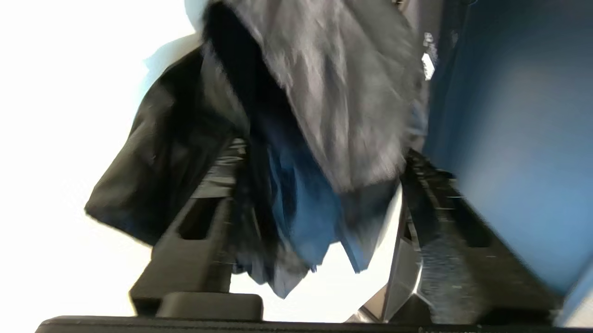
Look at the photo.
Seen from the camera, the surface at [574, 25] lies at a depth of 28.3 centimetres.
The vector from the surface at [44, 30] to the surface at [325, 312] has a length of 42.3 centimetres.
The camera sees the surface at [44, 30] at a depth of 21.4 centimetres.
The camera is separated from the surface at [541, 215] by 36.2 centimetres.
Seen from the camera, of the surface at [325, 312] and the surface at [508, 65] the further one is the surface at [325, 312].
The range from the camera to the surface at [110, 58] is 24.3 centimetres.
